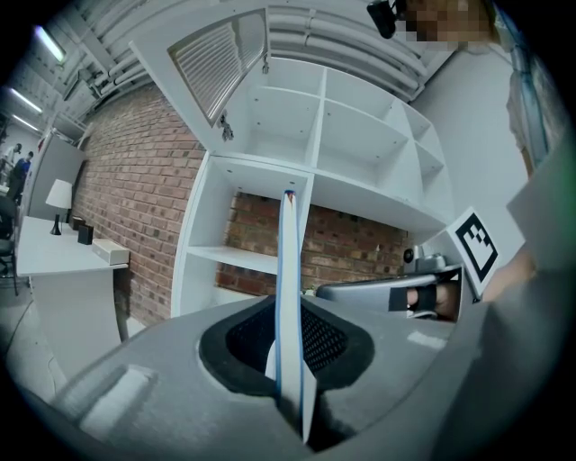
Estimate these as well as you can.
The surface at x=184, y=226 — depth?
Estimated at 11.5 inches.

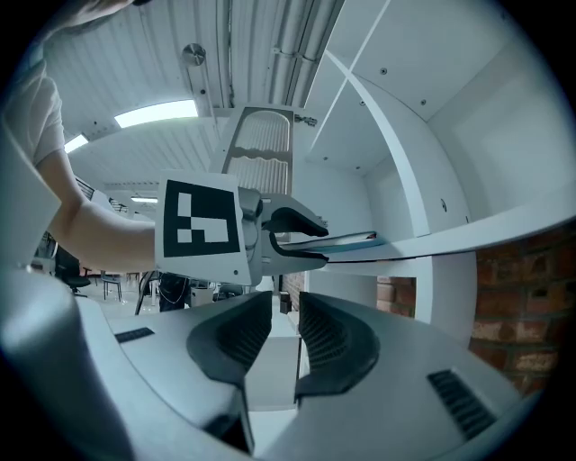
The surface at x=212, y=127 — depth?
Estimated at 58.3 inches.

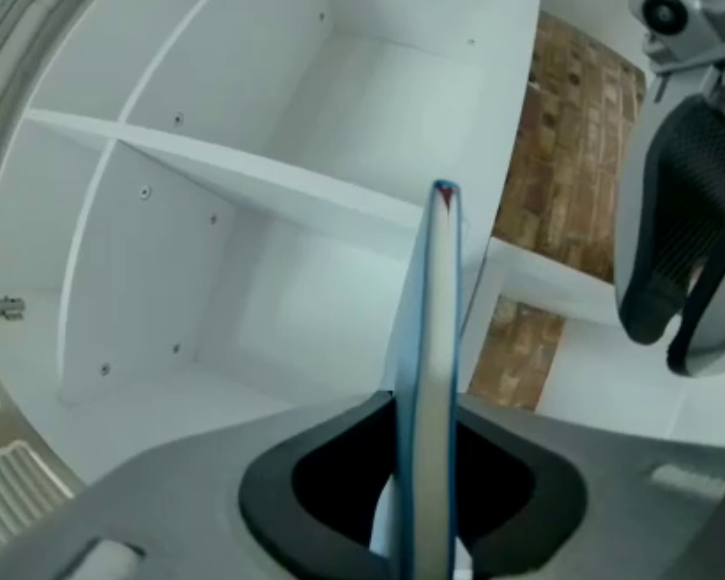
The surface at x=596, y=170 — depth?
Estimated at 16.9 inches.

